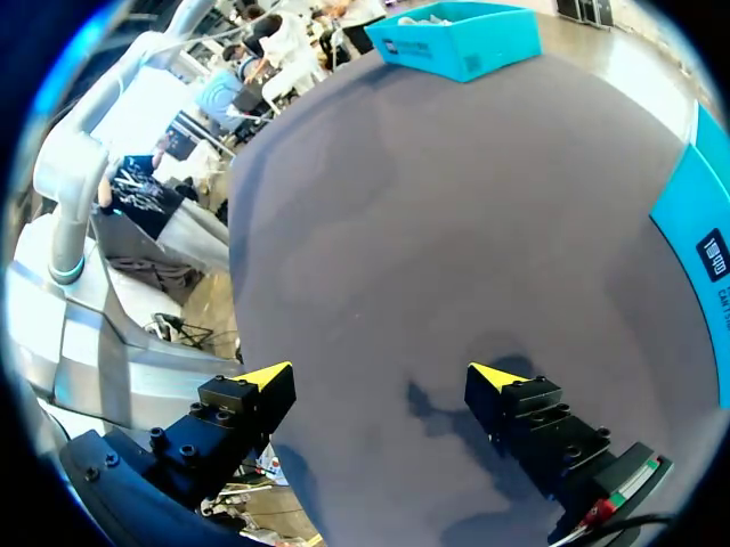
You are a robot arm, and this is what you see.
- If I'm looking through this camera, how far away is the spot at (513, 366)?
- Roughly 19.9 cm from the viewpoint.
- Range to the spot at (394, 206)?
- Its depth is about 31.6 cm.
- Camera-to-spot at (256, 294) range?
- 39.3 cm, roughly.
